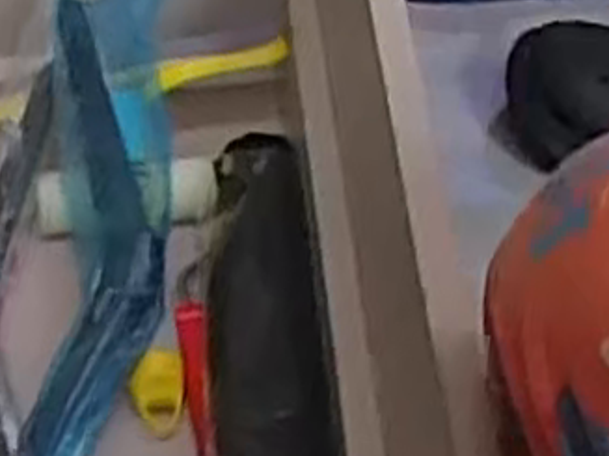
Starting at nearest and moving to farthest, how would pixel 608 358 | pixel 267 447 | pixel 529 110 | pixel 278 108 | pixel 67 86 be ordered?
pixel 608 358, pixel 267 447, pixel 67 86, pixel 278 108, pixel 529 110

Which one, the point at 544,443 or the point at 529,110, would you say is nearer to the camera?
the point at 544,443

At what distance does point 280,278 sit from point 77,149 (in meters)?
0.139

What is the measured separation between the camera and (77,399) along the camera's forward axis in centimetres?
67.4

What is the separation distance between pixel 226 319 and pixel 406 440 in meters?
0.133

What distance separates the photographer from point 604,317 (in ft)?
1.324

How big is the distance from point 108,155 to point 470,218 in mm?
286

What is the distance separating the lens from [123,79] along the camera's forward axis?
0.790 m

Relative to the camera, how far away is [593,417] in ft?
1.411

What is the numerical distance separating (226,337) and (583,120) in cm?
46.6

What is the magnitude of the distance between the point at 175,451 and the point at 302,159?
0.178 m

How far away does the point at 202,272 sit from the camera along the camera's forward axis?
747 millimetres

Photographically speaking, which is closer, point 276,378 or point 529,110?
point 276,378

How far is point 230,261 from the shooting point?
696 mm

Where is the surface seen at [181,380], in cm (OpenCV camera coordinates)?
(-6.4, 7.9, 71.0)

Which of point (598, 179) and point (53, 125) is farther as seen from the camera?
point (53, 125)

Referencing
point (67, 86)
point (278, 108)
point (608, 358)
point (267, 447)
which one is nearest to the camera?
point (608, 358)

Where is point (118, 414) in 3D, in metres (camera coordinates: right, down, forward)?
(-0.096, 0.096, 0.702)

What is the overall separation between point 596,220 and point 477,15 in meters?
0.763

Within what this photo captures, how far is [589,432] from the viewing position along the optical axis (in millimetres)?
437

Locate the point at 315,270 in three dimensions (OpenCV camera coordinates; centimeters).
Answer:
(0.6, 2.2, 72.2)

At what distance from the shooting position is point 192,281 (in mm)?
757

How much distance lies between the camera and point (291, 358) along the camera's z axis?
2.278 feet
